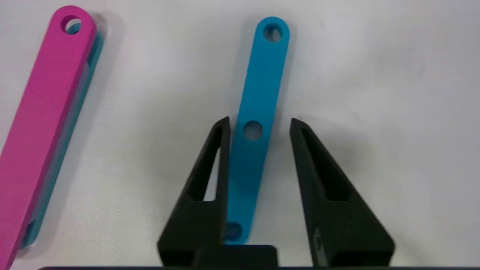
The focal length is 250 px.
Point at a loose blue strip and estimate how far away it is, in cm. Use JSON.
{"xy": [262, 86], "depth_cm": 11.4}
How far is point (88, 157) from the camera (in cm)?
10.8
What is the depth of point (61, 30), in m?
0.108
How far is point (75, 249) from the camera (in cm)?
10.8
